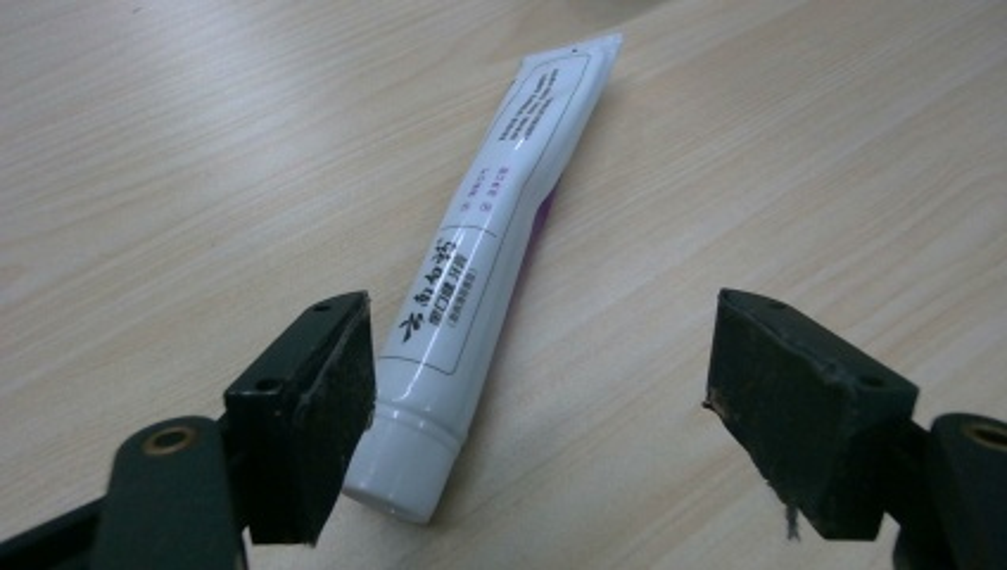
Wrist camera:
Set the gripper width for the white toothpaste tube: how wide is it? (in cm) Reply in plain English. Answer: Close to 2.7 cm.
Give me the range from the camera to the white toothpaste tube. (in cm) Reply in plain English. Answer: That's 13.0 cm.
